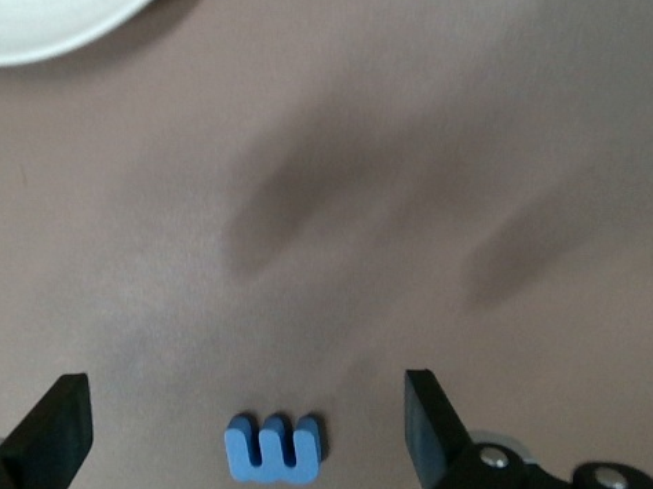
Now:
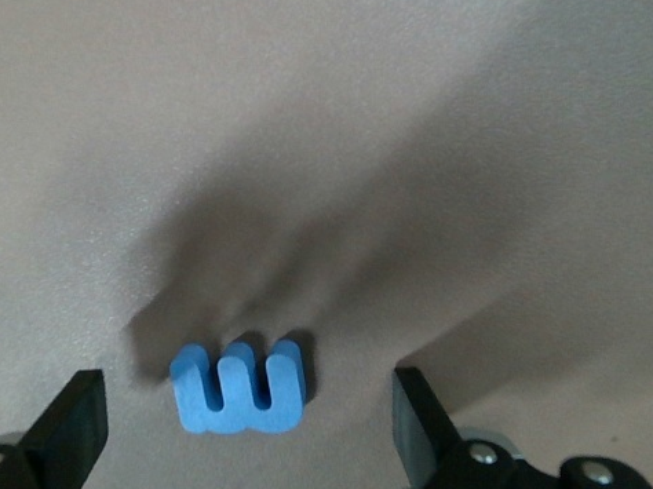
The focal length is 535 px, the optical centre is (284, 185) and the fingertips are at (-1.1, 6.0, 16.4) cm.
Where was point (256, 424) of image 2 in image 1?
[285, 478]
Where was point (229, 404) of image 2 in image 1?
[266, 462]
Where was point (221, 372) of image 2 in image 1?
[260, 439]
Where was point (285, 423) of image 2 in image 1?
[306, 477]
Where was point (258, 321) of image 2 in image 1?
[288, 403]
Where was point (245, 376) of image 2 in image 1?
[277, 442]
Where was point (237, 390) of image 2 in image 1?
[272, 452]
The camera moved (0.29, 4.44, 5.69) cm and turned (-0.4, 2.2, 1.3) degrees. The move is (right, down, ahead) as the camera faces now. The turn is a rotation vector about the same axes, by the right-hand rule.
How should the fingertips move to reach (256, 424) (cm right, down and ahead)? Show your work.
In image 1: (285, 478)
Lens distortion: small
Without the rotation = (285, 478) rotated by (0.4, -2.2, -1.3) degrees = (271, 473)
Disparity in y = 473 - 424 = 49 px
Pixels from centre = 473 - 185 = 288 px
Depth = (focal length × move down - pixels from centre × move ahead) / disparity = (535 × 4.44 - 288 × 5.69) / 49 = (2375.4 - 1638.72) / 49 = 736.68 / 49 = 15.0 cm
Right of the camera = (x - centre x) × depth / focal length = (256 - 284) × 15.0 / 535 = -0.8 cm
Down from the camera = (y - centre y) × depth / focal length = (424 - 185) × 15.0 / 535 = 6.7 cm
Offset = (right, down, depth) - fingertips = (-0.8, 6.7, 15.0) - (-1.1, 6.0, 16.4) = (0.3, 0.7, -1.4) cm
Between the fingers? yes
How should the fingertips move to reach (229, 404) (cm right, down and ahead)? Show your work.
In image 1: (266, 462)
Lens distortion: small
Without the rotation = (266, 462) rotated by (0.4, -2.2, -1.3) degrees = (252, 458)
Disparity in y = 458 - 404 = 54 px
Pixels from centre = 458 - 185 = 273 px
Depth = (focal length × move down - pixels from centre × move ahead) / disparity = (535 × 4.44 - 273 × 5.69) / 54 = (2375.4 - 1553.37) / 54 = 822.03 / 54 = 15.2 cm
Right of the camera = (x - centre x) × depth / focal length = (229 - 284) × 15.2 / 535 = -1.6 cm
Down from the camera = (y - centre y) × depth / focal length = (404 - 185) × 15.2 / 535 = 6.2 cm
Offset = (right, down, depth) - fingertips = (-1.6, 6.2, 15.2) - (-1.1, 6.0, 16.4) = (-0.5, 0.2, -1.2) cm
Between the fingers? yes
